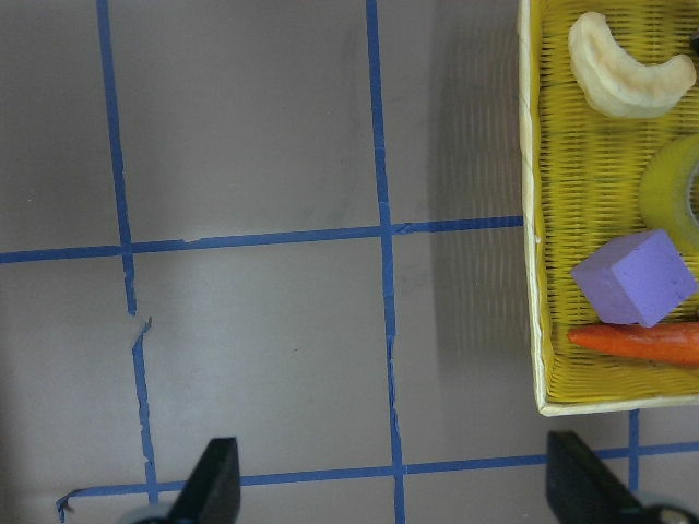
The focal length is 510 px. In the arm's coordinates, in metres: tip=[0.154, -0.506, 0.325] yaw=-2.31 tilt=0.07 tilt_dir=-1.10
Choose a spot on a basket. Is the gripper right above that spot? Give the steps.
Basket: at (585, 158)
Where the gripper would land: (359, 311)
Gap right in the picture: about 0.212 m
Gap up in the picture: about 0.139 m
Picture right, in the arm's axes = (cos(yaw), sin(yaw)) = (cos(-2.31), sin(-2.31)) = (-0.674, -0.739)
Picture up, in the arm's axes = (-sin(yaw), cos(yaw)) = (0.739, -0.674)
Move = gap right * picture right + gap up * picture up = 0.212 * (-0.674, -0.739) + 0.139 * (0.739, -0.674) = (-0.040, -0.250) m
Target = tip + move = (0.154, -0.506) + (-0.040, -0.250) = (0.114, -0.756) m
Length of the move = sqrt((-0.040)^2 + (-0.250)^2) = 0.253 m
Lined up (within 0.02 m)? 0.253 >= 0.02, so no
